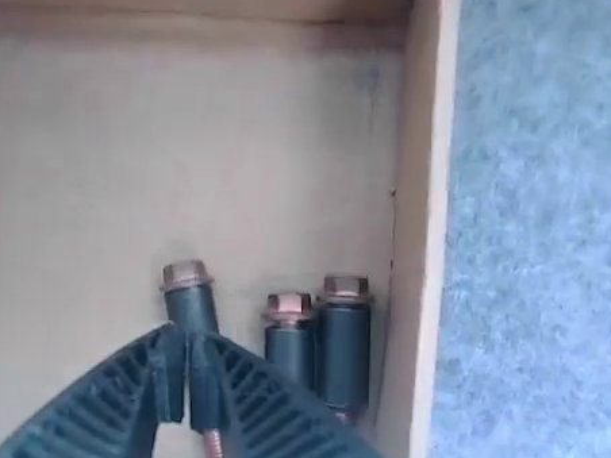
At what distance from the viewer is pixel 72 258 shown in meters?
0.245

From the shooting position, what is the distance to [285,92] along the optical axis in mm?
242

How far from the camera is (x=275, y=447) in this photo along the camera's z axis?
0.092m

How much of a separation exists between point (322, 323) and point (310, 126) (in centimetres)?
7.8

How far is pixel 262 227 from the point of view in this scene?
23.9 cm

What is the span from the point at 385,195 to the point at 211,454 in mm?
117

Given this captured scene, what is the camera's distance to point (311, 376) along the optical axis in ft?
0.704

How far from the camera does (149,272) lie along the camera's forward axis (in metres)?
0.241

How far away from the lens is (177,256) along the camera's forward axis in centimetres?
24.0

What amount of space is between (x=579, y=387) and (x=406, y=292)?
82 mm

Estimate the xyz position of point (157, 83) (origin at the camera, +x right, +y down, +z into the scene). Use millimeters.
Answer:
(-61, -60, 248)

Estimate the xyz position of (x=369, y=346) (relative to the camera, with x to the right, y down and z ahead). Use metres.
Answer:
(0.023, 0.042, 0.217)

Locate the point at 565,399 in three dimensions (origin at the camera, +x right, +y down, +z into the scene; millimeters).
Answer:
(91, 60, 221)

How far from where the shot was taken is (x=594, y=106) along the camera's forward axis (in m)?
0.228

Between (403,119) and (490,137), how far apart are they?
33 millimetres

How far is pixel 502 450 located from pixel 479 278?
0.061 meters

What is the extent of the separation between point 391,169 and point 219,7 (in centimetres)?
9.2

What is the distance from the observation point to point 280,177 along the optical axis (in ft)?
0.784
